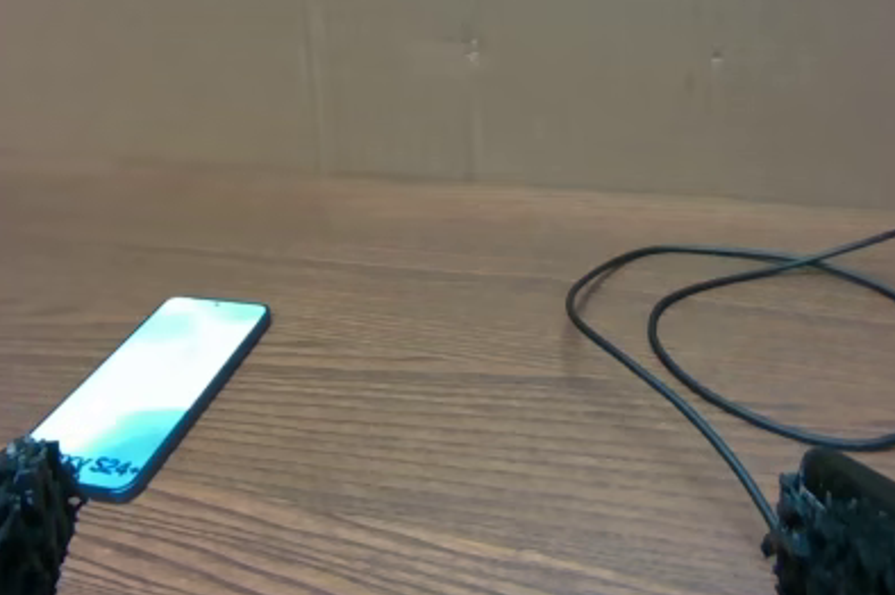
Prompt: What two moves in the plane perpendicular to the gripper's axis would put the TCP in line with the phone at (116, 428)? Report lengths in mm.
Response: 163mm to the left; 182mm down.

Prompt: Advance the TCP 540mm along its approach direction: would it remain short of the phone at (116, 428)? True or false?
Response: False.

